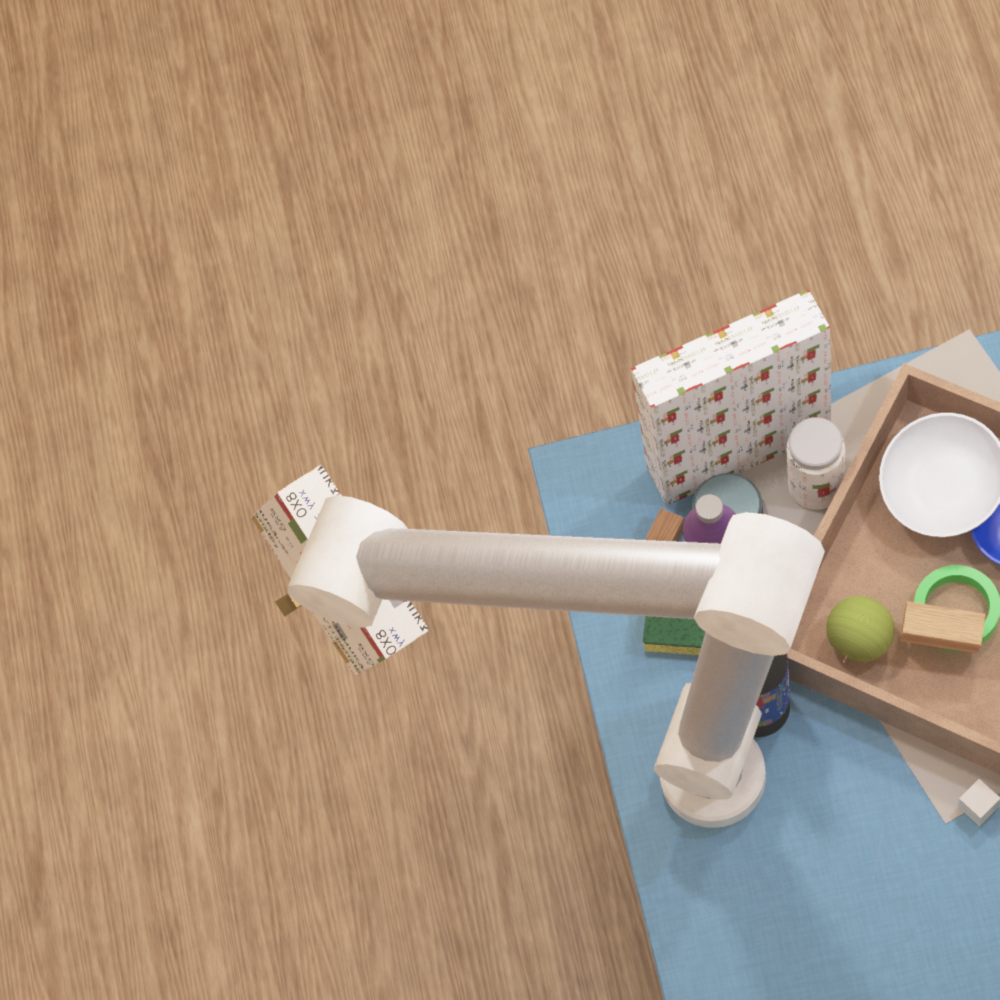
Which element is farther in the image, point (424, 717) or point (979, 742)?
point (424, 717)

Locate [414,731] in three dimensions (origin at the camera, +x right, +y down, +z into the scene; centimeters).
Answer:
(-12.6, 34.1, 384.9)

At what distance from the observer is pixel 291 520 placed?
283.8 centimetres

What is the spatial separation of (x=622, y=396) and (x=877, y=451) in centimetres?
90.3

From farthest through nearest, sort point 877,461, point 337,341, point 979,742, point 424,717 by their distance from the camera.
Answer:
point 337,341 → point 424,717 → point 877,461 → point 979,742

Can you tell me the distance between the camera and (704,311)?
406.7cm

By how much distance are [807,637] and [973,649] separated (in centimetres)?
19.8

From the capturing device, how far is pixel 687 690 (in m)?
2.93

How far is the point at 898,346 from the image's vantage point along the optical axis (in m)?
4.00

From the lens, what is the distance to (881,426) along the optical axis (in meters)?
3.12

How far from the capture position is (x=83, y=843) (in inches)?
151.22

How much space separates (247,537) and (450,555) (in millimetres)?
1513

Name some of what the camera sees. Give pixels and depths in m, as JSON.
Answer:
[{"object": "bowl", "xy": [942, 475], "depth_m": 3.121}, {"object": "jar", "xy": [815, 462], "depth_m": 3.053}]

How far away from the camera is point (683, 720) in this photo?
9.298 ft

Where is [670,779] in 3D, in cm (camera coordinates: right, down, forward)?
(19.1, 31.4, 293.5)

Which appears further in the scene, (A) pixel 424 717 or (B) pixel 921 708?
(A) pixel 424 717

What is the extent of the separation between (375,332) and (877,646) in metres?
1.34

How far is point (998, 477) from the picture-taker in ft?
10.12
